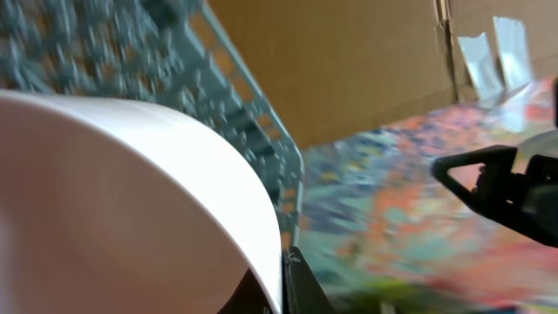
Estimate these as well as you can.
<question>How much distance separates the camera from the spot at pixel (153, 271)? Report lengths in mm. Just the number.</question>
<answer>131</answer>
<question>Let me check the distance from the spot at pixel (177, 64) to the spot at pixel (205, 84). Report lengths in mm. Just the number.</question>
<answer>53</answer>
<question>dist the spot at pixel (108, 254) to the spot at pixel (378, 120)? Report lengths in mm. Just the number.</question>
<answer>766</answer>
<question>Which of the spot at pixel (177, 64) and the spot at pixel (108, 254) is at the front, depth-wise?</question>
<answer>spot at pixel (108, 254)</answer>
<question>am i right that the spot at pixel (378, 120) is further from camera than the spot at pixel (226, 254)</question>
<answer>Yes.</answer>
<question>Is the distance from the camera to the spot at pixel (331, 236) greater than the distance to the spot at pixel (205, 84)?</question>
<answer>Yes.</answer>
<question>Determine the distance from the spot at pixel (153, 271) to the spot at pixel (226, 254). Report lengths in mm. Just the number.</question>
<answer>38</answer>
